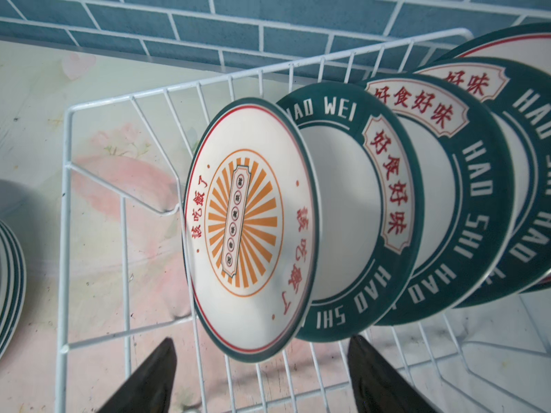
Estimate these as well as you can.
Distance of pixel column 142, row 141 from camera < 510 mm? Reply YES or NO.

YES.

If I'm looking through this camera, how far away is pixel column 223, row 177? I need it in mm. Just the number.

200

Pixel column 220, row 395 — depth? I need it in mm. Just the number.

211

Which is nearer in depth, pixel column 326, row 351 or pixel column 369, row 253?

pixel column 369, row 253

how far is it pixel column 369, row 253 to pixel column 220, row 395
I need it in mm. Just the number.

190

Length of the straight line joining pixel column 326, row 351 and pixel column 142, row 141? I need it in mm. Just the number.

319

